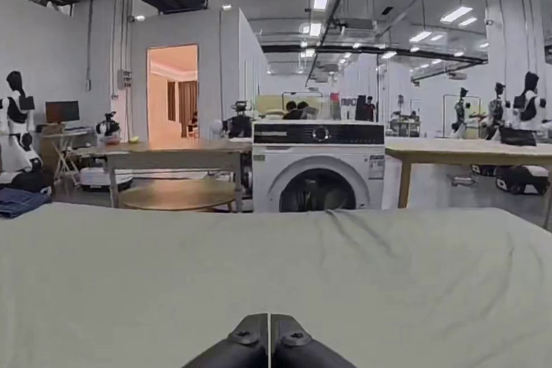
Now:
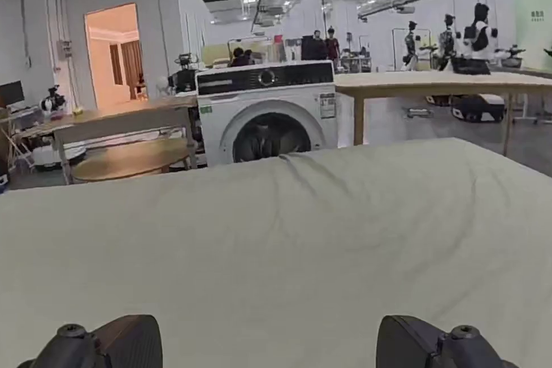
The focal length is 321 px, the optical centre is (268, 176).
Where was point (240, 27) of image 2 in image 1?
[295, 81]
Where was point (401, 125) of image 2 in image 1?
[446, 192]
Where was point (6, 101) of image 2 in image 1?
[62, 117]
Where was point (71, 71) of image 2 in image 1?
[128, 100]
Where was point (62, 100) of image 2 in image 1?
[116, 127]
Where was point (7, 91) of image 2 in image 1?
[63, 109]
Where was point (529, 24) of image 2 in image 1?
out of view
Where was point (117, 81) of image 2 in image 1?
[171, 117]
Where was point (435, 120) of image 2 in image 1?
[479, 189]
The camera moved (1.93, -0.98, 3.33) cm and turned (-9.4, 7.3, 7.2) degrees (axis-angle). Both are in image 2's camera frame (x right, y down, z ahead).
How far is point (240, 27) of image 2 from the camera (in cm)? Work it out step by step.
In image 1: (295, 81)
Lens distortion: too large to triangulate
Depth ≈ 765.0 cm
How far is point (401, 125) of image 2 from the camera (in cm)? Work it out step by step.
In image 1: (446, 192)
Lens distortion: too large to triangulate
Depth ≈ 375.7 cm
